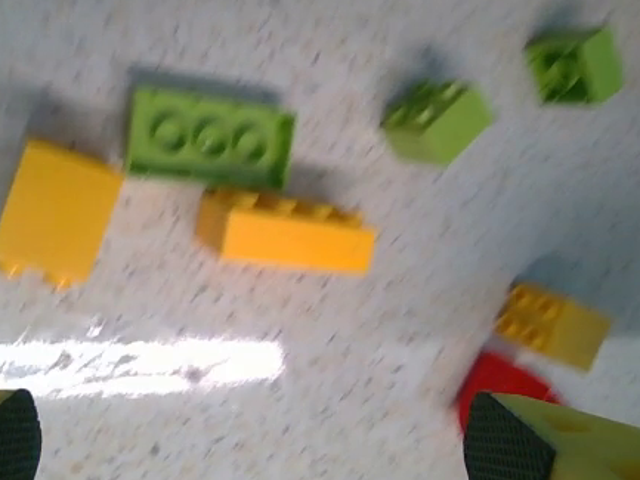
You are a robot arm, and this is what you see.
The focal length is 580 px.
Operator: Scanning this photo from bottom to top, which of the long yellow brick at <286, 229> or the green brick at <210, 135> do you reach last?
Robot: the green brick
Operator: Does the green brick at <210, 135> appear somewhere other than right of the photo's centre?
Robot: yes
Operator: Starting from the centre of the picture, which direction leads toward the green brick at <210, 135>, left or right?
Robot: left
Operator: Rotate this image 180 degrees: would the green brick at <210, 135> then appear lower than the long yellow brick at <286, 229>?
Robot: yes
